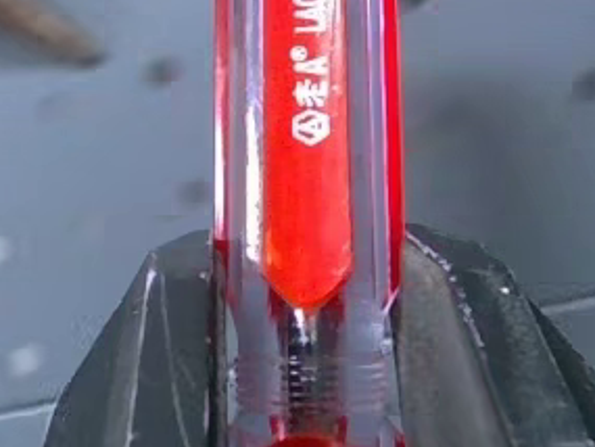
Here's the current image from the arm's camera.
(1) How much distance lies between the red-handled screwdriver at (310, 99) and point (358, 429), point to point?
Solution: approx. 37mm
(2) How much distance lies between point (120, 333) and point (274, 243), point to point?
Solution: approx. 21mm
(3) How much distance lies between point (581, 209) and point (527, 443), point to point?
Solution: approx. 97mm
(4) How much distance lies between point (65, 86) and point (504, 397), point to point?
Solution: approx. 115mm
